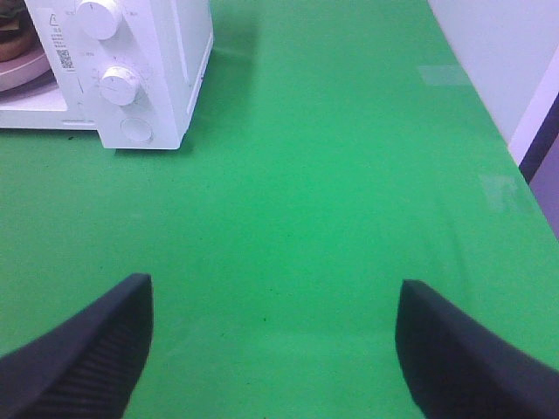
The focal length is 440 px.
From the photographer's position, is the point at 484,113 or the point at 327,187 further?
the point at 484,113

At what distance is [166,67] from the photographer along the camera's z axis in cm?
45.7

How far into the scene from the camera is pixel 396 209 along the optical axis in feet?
1.561

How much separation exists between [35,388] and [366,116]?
1.861ft

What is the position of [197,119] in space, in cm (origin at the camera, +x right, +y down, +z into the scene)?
(-11.1, -10.1, 59.3)

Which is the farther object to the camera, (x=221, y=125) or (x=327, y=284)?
(x=221, y=125)

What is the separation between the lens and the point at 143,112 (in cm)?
48.6

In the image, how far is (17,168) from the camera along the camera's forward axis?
52.5cm

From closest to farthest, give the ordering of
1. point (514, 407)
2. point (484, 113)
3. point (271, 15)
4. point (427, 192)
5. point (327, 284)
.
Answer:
point (514, 407), point (327, 284), point (427, 192), point (484, 113), point (271, 15)

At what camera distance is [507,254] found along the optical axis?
0.433 metres

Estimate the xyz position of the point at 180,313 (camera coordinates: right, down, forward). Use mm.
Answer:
(-89, 107, 391)

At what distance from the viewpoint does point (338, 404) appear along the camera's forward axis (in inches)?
13.25

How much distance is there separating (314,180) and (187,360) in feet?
0.794

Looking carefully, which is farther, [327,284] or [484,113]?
[484,113]

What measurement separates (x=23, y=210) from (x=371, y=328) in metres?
0.383

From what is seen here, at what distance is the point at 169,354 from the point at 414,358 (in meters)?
0.301

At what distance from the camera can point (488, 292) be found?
0.404 metres

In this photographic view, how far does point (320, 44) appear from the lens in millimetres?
736

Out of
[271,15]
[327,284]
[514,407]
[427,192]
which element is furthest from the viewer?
[271,15]

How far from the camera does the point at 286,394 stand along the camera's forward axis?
0.342 m

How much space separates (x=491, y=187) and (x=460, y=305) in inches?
6.64

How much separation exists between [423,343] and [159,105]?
1.418 ft

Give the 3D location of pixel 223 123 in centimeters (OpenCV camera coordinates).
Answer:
(-7.6, -9.4, 58.7)
